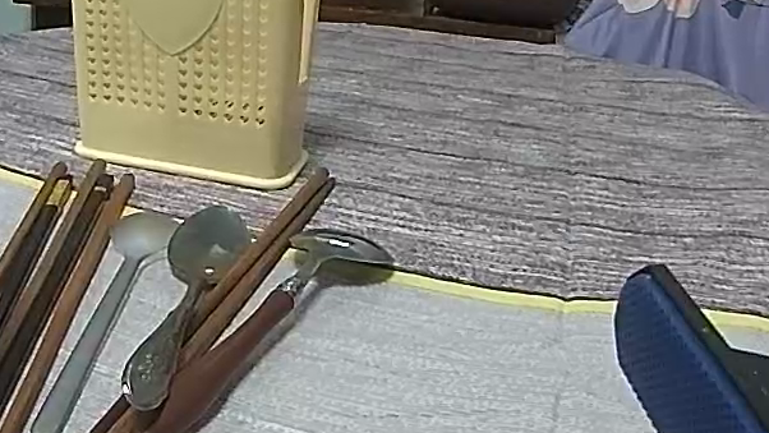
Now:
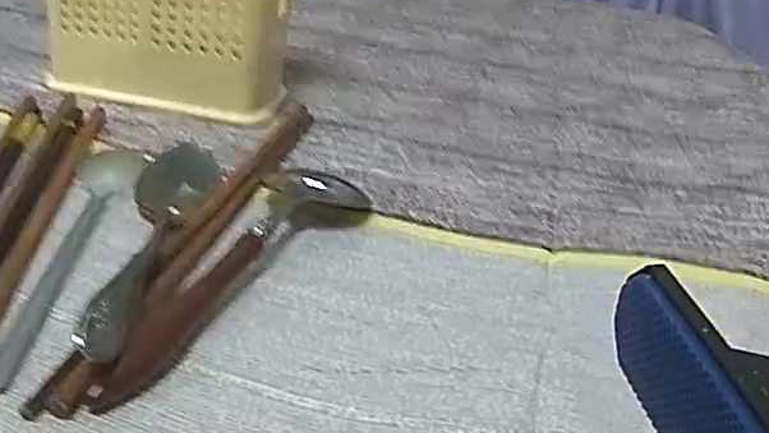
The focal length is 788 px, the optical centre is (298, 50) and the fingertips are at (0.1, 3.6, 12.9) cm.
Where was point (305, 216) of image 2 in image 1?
[330, 273]
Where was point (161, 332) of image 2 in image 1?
[200, 384]
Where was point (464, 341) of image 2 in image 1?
[484, 386]
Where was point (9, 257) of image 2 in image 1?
[51, 316]
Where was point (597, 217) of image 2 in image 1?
[608, 267]
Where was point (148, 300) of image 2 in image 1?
[186, 354]
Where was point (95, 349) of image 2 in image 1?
[138, 398]
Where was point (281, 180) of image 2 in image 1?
[307, 240]
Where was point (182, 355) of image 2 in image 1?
[219, 405]
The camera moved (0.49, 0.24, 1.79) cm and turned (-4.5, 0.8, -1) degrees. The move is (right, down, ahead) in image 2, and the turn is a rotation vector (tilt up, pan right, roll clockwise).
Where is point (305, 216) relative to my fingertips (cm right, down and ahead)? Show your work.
Match in image 1: (330, 273)
Lens distortion: too large to triangulate
Estimated depth ~ 32.2 cm
Right of the camera = (x - centre x) * depth / focal length = (305 - 298) * 32.2 / 788 = 0.3 cm
Down from the camera = (y - centre y) * depth / focal length = (216 - 50) * 32.2 / 788 = 6.8 cm
From the fingertips = (right, down, depth) - fingertips = (0.3, 6.8, 32.2) - (0.1, 3.6, 12.9) = (0.2, 3.2, 19.3) cm
If I closed now, would that point be between the fingertips? no
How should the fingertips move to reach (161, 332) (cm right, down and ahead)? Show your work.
Match in image 1: (200, 384)
Lens distortion: large, but it mostly cancels out here
Corrected for the turn = (200, 384) rotated by (4.5, -0.8, 1) degrees = (187, 312)
Shift in x = 187 - 161 = 26 px
Pixels from centre = 187 - 298 = -111 px
Depth = (focal length * move right - pixels from centre * move ahead) / shift = (788 * 0.49 - (-111) * 1.79) / 26 = (386.12 - (-198.69)) / 26 = 584.81 / 26 = 22.5 cm
Right of the camera ~ -4.2 cm
Down from the camera ~ 8.6 cm
From the fingertips = (right, down, depth) - fingertips = (-4.2, 8.6, 22.5) - (0.1, 3.6, 12.9) = (-4.3, 5.0, 9.6) cm
If I closed now, would that point be between the fingertips? no
